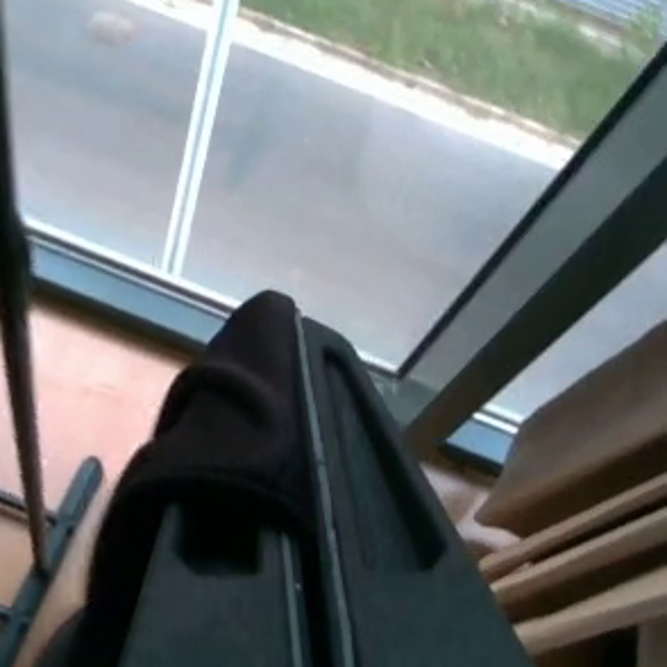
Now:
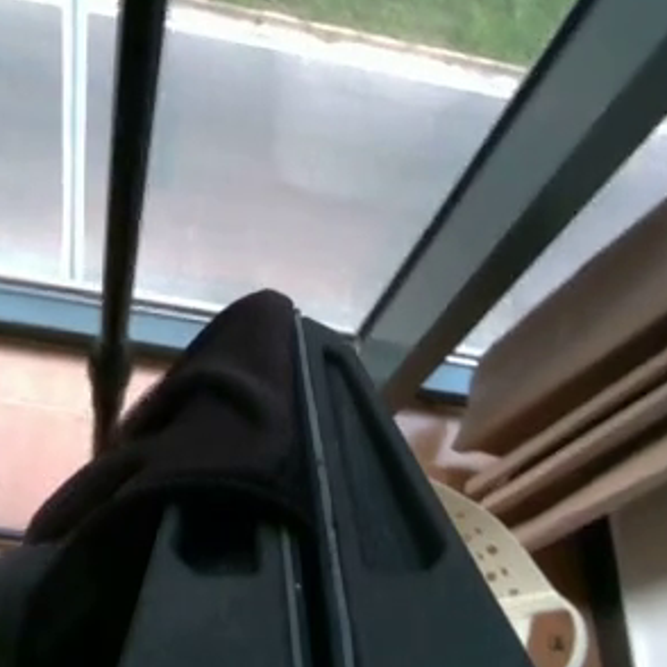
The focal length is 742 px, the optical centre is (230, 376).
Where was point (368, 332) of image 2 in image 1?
[407, 373]
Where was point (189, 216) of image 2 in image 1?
[243, 206]
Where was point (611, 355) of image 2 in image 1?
[665, 436]
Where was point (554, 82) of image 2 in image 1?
[650, 106]
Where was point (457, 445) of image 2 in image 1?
[480, 516]
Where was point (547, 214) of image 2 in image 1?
[613, 251]
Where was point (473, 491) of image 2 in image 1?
[487, 568]
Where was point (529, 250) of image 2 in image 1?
[587, 293]
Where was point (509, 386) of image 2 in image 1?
[547, 458]
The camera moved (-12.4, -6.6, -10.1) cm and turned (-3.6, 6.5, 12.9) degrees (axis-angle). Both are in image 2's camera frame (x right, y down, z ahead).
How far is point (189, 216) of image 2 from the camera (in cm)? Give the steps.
In image 1: (243, 206)
Lens distortion: small
Corrected for the turn = (243, 206) rotated by (3.6, -6.5, -12.9) degrees = (114, 166)
Shift in x = 114 - 189 = -75 px
Pixels from centre = 114 - 230 = -116 px
Depth = (focal length * move right - pixels from centre * move ahead) / shift = (742 * (-12.4) - (-116) * (-10.1)) / (-75) = (-9200.8 - 1171.6) / (-75) = -10372.4 / (-75) = 138.3 cm
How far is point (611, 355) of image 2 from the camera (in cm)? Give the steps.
In image 1: (665, 436)
Lens distortion: small
Corrected for the turn = (665, 436) rotated by (3.6, -6.5, -12.9) degrees = (557, 304)
Shift in x = 557 - 611 = -54 px
Pixels from centre = 557 - 230 = 327 px
Depth = (focal length * move right - pixels from centre * move ahead) / shift = (742 * (-12.4) - 327 * (-10.1)) / (-54) = (-9200.8 - (-3302.7)) / (-54) = -5898.1 / (-54) = 109.2 cm
